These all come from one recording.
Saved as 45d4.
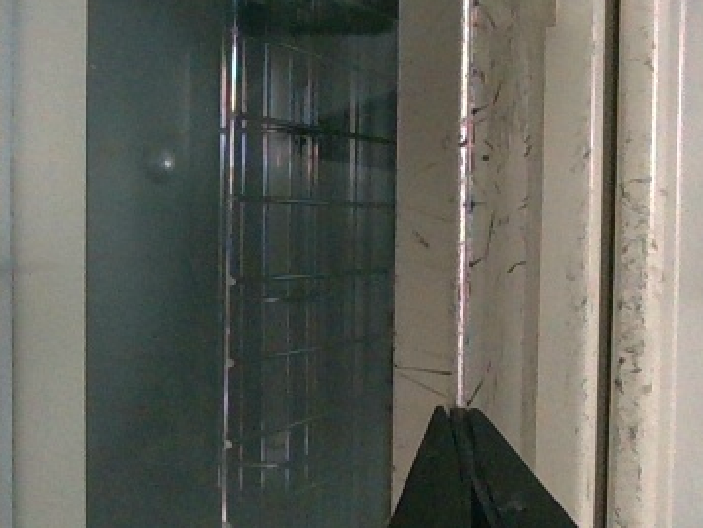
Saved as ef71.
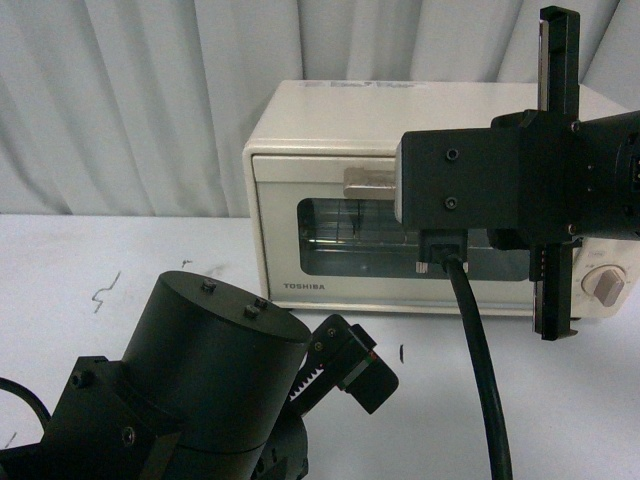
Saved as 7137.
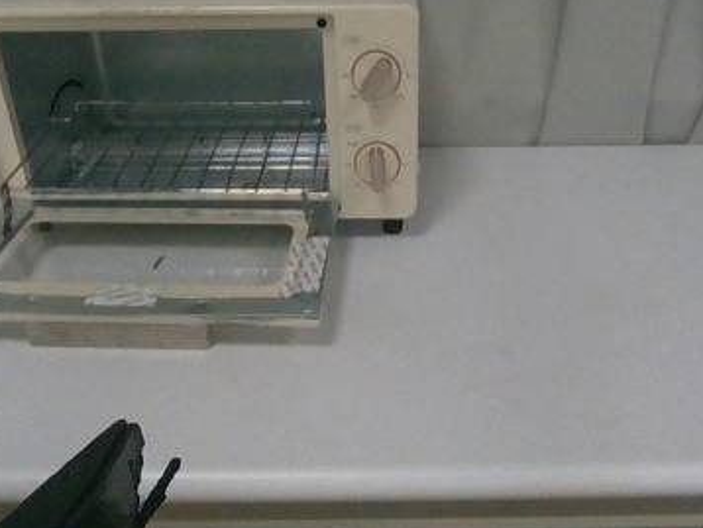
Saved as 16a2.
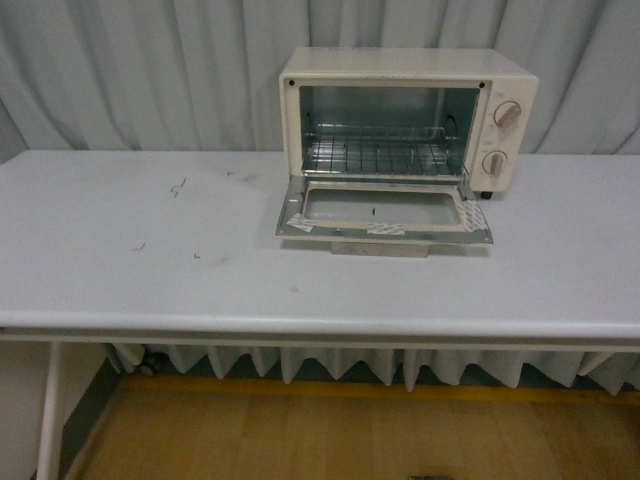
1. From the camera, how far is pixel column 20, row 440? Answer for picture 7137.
46.5 centimetres
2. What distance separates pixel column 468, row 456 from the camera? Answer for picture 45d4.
8.9 centimetres
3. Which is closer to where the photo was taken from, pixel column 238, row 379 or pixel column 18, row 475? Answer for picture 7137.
Pixel column 18, row 475
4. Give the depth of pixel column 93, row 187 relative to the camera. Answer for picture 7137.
68.5 centimetres
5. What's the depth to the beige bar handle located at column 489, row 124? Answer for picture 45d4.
9.8 centimetres
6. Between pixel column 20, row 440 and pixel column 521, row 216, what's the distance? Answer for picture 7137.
45.5 centimetres
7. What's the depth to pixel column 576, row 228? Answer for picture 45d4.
11.0 centimetres
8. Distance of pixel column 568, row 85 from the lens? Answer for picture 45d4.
10.9 centimetres
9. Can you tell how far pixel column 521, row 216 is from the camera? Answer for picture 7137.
71.3 centimetres
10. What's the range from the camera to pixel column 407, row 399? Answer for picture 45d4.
10.1 centimetres
